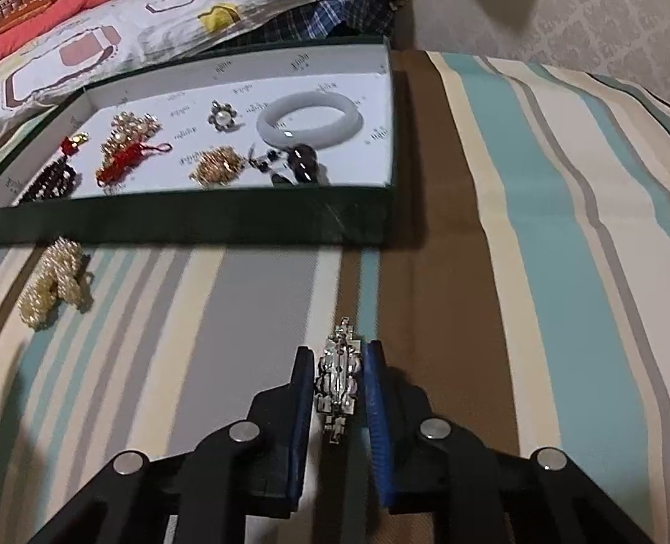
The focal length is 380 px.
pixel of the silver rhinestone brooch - (340, 378)
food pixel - Not in frame
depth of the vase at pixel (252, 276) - Vase not visible
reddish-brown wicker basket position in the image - Not visible
